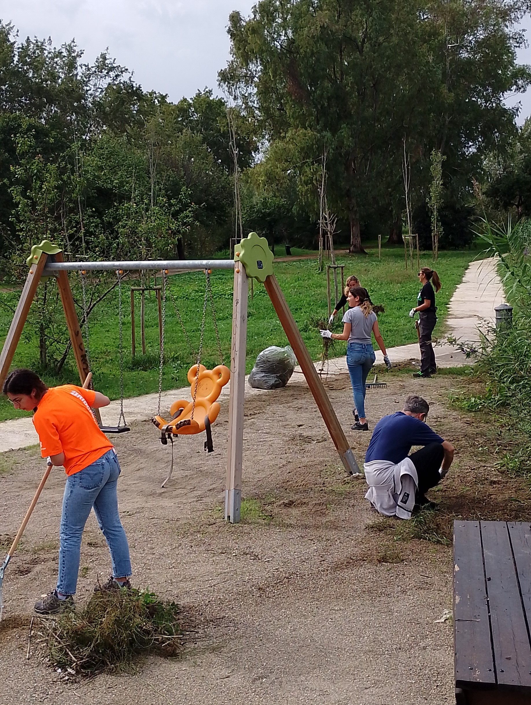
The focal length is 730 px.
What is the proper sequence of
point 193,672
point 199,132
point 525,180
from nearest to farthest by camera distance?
point 193,672, point 525,180, point 199,132

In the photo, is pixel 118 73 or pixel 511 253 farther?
pixel 118 73

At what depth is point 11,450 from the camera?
25.4 ft

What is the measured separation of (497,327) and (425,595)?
5225 millimetres

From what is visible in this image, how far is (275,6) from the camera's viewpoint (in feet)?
109

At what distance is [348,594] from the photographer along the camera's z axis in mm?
4289

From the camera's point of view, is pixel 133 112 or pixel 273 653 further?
pixel 133 112

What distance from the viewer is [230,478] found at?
17.7 ft

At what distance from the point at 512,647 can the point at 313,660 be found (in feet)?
3.92

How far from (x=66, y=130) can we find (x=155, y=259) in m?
25.5

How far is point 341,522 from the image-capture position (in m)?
5.42

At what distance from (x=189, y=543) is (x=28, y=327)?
7324 mm

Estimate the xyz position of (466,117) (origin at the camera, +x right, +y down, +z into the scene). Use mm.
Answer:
(10174, -11847, 36812)

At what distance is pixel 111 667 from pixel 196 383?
2834mm

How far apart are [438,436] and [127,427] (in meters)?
2.56

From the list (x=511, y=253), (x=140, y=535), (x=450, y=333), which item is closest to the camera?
(x=140, y=535)

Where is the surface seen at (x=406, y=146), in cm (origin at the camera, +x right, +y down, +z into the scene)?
(677, -992, 3506)

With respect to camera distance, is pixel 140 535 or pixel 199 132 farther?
pixel 199 132

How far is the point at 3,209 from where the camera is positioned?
94.9 feet

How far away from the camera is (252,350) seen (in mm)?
13039

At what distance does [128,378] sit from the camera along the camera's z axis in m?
11.2

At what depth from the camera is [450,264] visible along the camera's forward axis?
30.1 meters

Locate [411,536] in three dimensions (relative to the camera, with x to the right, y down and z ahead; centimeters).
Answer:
(102, 128, 508)
